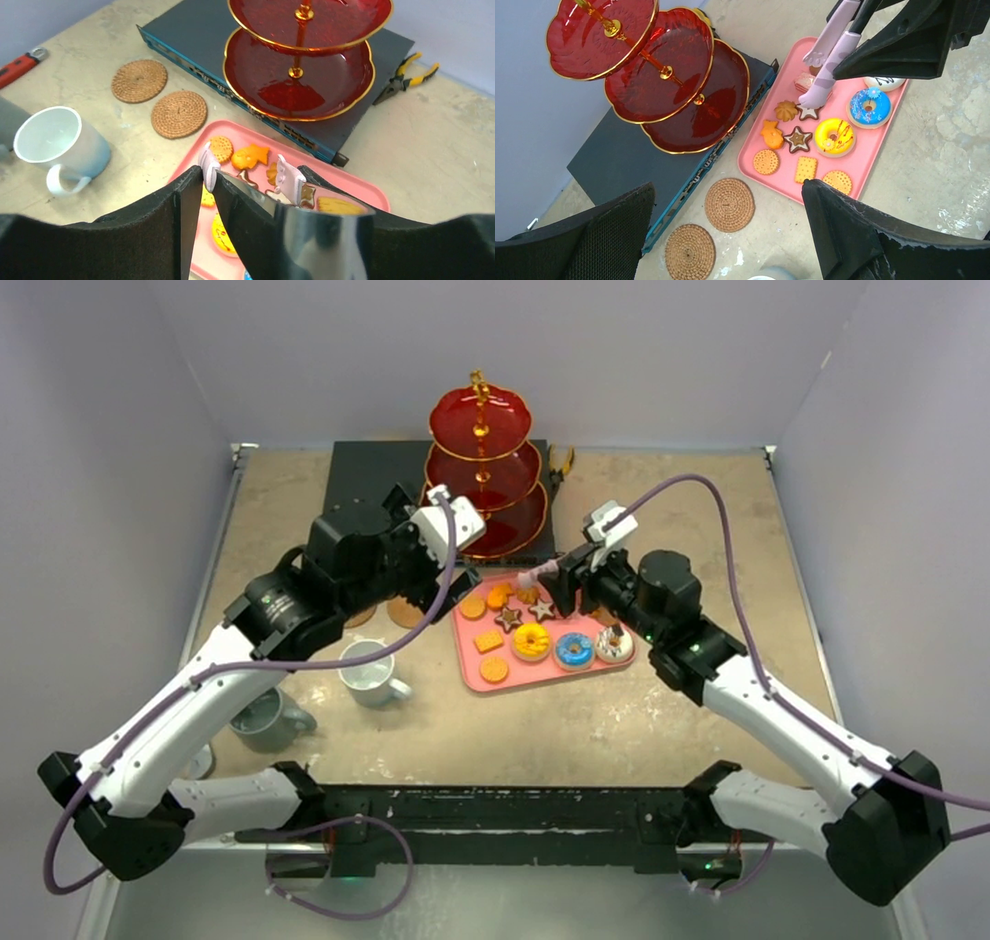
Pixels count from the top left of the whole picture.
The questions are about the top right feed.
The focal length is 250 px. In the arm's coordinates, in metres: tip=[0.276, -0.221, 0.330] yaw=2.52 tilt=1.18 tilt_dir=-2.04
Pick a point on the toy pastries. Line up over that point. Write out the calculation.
Toy pastries: at (797, 139)
Spot straight below the gripper: (802, 211)
Offset right in the image ≈ 0.001 m
Offset up in the image ≈ 0.124 m
Image right, in the arm's axes = (cos(yaw), sin(yaw)) = (cos(2.52), sin(2.52)) = (-0.813, 0.582)
Image up, in the arm's axes = (-sin(yaw), cos(yaw)) = (-0.582, -0.813)
Move = offset right * image right + offset up * image up = 0.001 * (-0.813, 0.582) + 0.124 * (-0.582, -0.813) = (-0.073, -0.100) m
Goal = tip + move = (0.276, -0.221) + (-0.073, -0.100) = (0.203, -0.321) m
Distance to move = sqrt((-0.073)^2 + (-0.100)^2) = 0.124 m
Lined up to begin with (within 0.02 m)? 0.124 >= 0.02, so no
